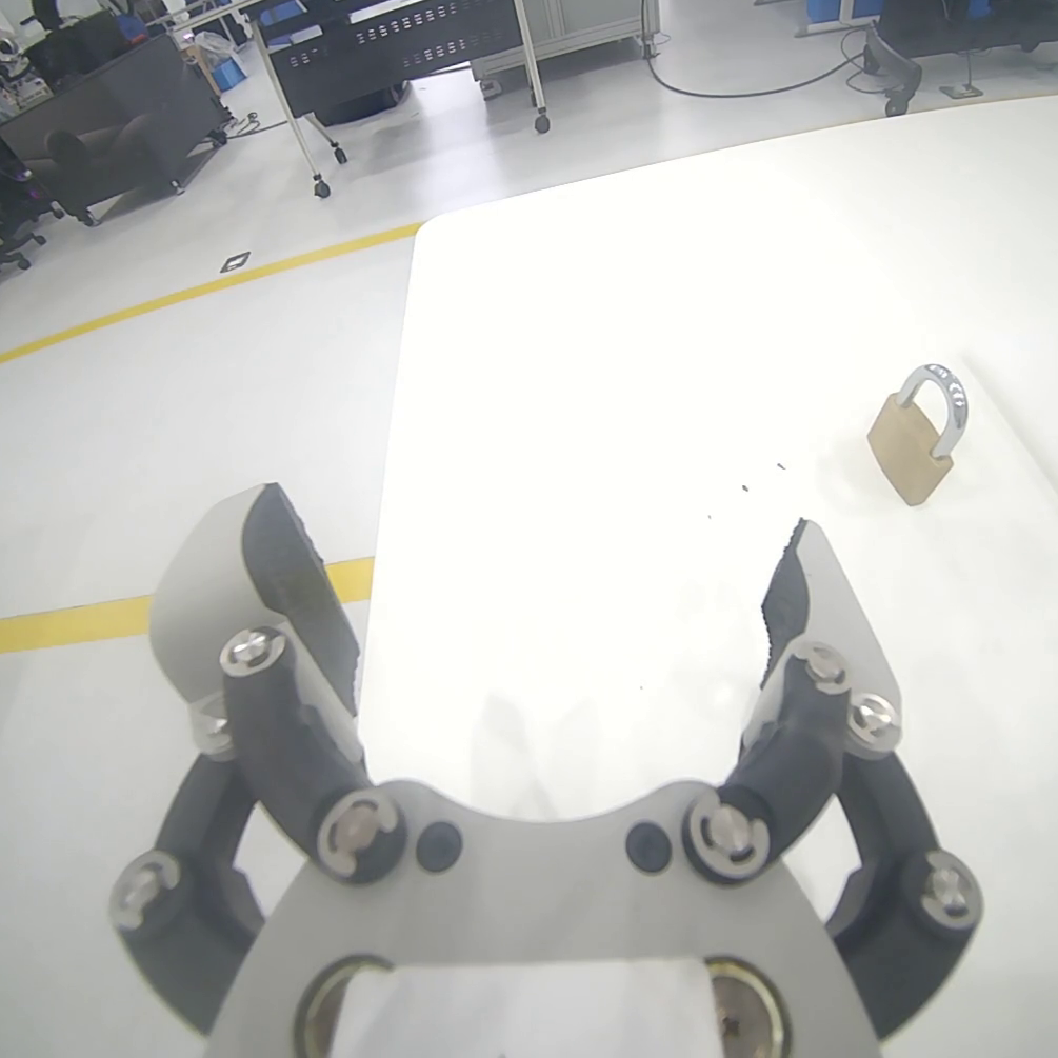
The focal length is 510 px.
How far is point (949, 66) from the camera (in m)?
1.795
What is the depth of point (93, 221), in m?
2.990
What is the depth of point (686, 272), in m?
0.362
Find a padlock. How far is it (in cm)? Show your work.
Position in the image: (912, 450)
Opposite edges: (888, 396), (952, 460)
Apparent span = √((952 − 888)² + (460 − 396)²) = 91 px
Physical span ≈ 4.3 cm
Depth = focal length × physical span ÷ apparent span = 510 × 4.3 ÷ 91 = 24.1 cm
